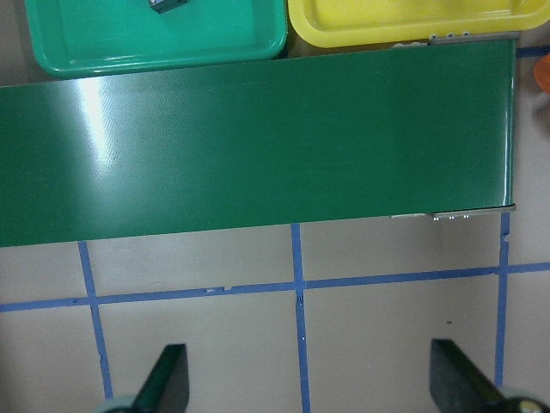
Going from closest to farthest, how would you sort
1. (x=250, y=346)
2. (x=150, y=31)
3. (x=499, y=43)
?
1. (x=499, y=43)
2. (x=150, y=31)
3. (x=250, y=346)

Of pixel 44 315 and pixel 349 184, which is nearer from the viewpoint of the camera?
pixel 349 184

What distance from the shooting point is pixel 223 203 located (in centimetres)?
37.9

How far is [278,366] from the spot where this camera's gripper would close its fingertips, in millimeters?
364

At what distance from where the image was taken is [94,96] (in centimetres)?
36.4

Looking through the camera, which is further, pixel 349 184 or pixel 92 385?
pixel 92 385

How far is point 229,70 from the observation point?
1.170 ft

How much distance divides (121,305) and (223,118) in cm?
26.7

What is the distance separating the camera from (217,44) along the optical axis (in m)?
0.41

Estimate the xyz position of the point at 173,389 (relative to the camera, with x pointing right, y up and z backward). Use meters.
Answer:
(-0.033, -0.058, -0.126)

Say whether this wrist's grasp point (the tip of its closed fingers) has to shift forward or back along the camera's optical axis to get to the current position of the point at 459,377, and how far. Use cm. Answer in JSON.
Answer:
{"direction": "back", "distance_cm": 3.9}

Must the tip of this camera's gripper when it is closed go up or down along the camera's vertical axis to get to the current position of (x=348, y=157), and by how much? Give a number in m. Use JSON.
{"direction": "up", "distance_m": 0.103}

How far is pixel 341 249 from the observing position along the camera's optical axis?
463mm

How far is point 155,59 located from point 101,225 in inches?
6.79

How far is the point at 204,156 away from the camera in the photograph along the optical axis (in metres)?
0.37

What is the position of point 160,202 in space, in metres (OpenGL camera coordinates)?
(-0.111, 0.004, -0.381)

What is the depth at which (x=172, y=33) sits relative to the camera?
41.3cm

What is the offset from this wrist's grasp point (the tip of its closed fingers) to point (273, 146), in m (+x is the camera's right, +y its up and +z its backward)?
(-0.015, 0.113, -0.209)

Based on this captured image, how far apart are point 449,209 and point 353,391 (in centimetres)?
27.0

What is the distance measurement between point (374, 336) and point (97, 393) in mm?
356

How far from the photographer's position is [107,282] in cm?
47.3

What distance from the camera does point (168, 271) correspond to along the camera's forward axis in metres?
0.47

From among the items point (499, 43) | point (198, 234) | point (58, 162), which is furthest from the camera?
point (198, 234)

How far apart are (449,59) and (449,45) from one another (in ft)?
0.04

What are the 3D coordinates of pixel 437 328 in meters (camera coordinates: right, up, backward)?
(0.195, -0.147, -0.483)

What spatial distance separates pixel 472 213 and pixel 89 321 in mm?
445

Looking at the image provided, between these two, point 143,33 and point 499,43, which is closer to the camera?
point 499,43
